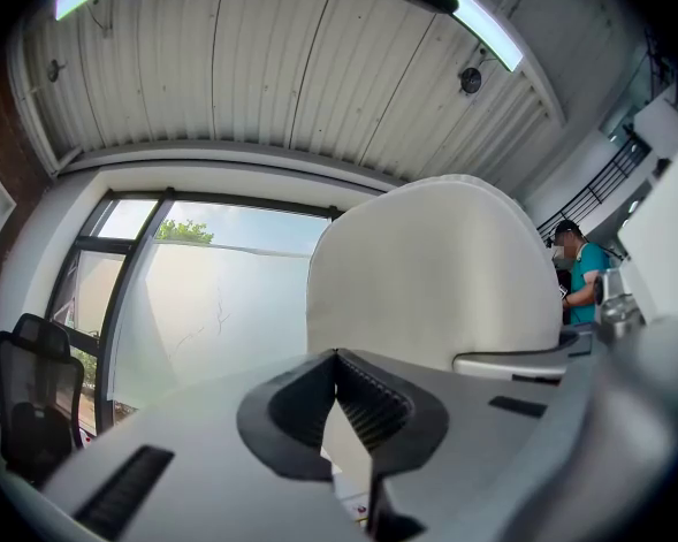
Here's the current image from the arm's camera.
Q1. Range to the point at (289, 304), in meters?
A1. 1.146 m

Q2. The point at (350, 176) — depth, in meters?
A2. 1.468 m

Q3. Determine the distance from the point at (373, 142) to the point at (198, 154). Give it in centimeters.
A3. 151.9 cm

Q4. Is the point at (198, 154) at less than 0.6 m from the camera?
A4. no

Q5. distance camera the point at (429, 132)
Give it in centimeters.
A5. 123.5 cm

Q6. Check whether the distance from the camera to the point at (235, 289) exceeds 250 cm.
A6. no

